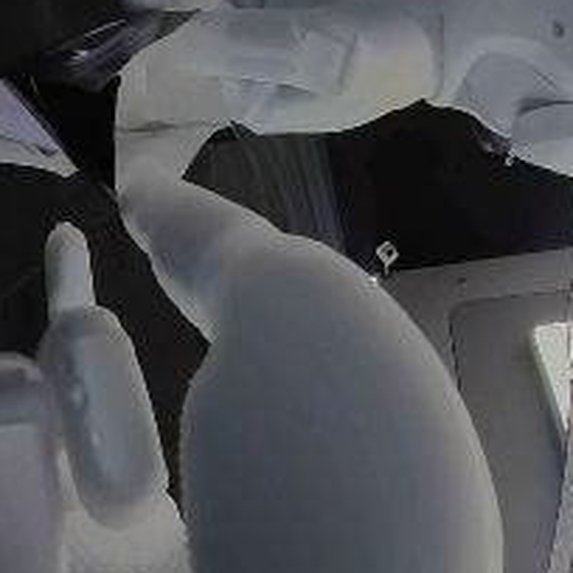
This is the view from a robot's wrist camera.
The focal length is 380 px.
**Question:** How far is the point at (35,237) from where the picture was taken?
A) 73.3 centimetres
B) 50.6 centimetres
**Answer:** B

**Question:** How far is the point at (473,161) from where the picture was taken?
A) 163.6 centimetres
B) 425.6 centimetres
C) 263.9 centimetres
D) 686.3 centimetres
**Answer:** C

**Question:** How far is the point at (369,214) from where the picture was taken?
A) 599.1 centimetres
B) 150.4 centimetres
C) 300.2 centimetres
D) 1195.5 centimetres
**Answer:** C

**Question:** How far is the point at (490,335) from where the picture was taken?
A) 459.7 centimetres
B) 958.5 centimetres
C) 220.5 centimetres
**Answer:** C

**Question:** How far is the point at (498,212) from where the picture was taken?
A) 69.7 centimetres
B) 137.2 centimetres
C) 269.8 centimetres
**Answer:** C

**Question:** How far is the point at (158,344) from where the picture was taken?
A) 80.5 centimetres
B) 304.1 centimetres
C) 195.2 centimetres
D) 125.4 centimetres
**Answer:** A

